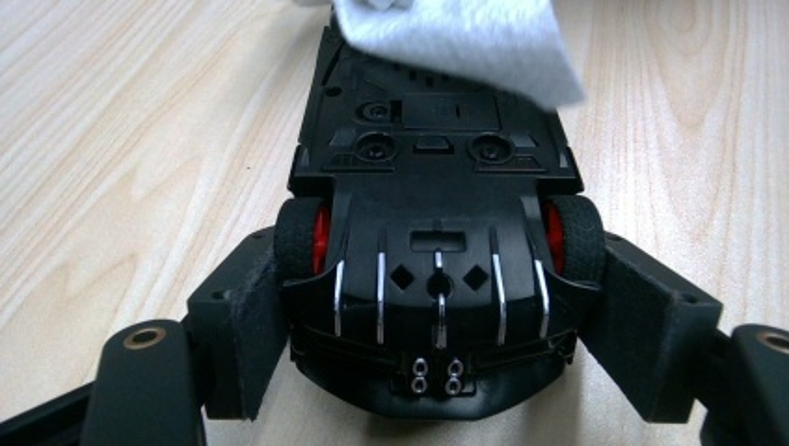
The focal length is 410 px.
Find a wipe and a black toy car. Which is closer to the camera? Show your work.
Wipe: at (486, 41), depth ≈ 9.8 cm
Black toy car: at (440, 236), depth ≈ 7.4 cm
Depths: 7.4 < 9.8
Closer to the camera: black toy car
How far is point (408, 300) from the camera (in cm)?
6.8
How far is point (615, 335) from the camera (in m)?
0.074
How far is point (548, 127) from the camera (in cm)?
9.0
